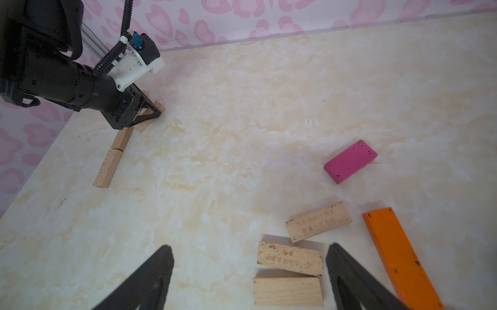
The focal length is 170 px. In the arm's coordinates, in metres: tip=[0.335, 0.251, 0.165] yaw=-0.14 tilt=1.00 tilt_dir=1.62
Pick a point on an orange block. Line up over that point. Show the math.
Orange block: pixel (413, 286)
Where the gripper would land: (278, 258)
Offset right in the picture: about 0.129 m
Offset up in the picture: about -0.021 m
Picture right, in the arm's axes = (cos(yaw), sin(yaw)) = (cos(-0.14), sin(-0.14)) = (0.990, -0.140)
Picture up, in the arm's axes = (-sin(yaw), cos(yaw)) = (0.140, 0.990)
Move = offset right * picture right + offset up * picture up = 0.129 * (0.990, -0.140) + (-0.021) * (0.140, 0.990) = (0.125, -0.039) m
New position = tip + move = (0.335, 0.251) + (0.125, -0.039) = (0.460, 0.212) m
Distance to move = sqrt(0.125^2 + (-0.039)^2) = 0.131 m
Lined up already (within 0.02 m)? 0.131 >= 0.02, so no
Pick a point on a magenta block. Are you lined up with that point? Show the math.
Magenta block: pixel (351, 160)
Where the gripper would land: (278, 258)
Offset right in the picture: about 0.106 m
Offset up in the picture: about 0.108 m
Picture right, in the arm's axes = (cos(yaw), sin(yaw)) = (cos(-0.14), sin(-0.14)) = (0.990, -0.140)
Picture up, in the arm's axes = (-sin(yaw), cos(yaw)) = (0.140, 0.990)
Move = offset right * picture right + offset up * picture up = 0.106 * (0.990, -0.140) + 0.108 * (0.140, 0.990) = (0.120, 0.092) m
New position = tip + move = (0.335, 0.251) + (0.120, 0.092) = (0.455, 0.343) m
Distance to move = sqrt(0.120^2 + 0.092^2) = 0.151 m
Lined up (within 0.02 m)? 0.151 >= 0.02, so no
